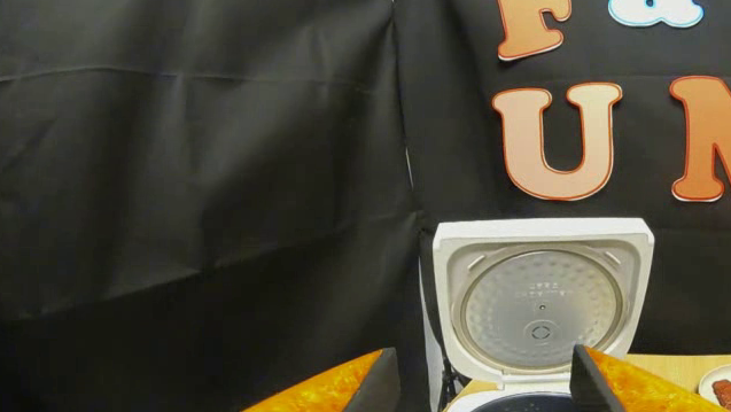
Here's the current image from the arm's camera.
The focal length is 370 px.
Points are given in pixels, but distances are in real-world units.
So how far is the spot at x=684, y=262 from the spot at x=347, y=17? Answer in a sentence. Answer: The distance from the spot at x=684, y=262 to the spot at x=347, y=17 is 112.5 cm.
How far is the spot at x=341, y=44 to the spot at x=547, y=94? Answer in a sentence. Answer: From the spot at x=341, y=44 to the spot at x=547, y=94 it is 55.9 cm.
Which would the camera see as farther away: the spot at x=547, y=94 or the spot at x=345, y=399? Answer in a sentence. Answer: Between the spot at x=345, y=399 and the spot at x=547, y=94, the one that lies farther from the camera is the spot at x=547, y=94.
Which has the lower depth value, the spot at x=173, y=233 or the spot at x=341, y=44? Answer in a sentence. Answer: Weighing the spot at x=173, y=233 against the spot at x=341, y=44 for camera distance, the nearer is the spot at x=173, y=233.
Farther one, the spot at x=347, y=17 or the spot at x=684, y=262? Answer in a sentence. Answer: Comparing the spot at x=684, y=262 and the spot at x=347, y=17, the more distant object is the spot at x=347, y=17.
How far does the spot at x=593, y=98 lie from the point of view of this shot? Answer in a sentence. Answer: In this image, the depth of the spot at x=593, y=98 is roughly 67.4 cm.
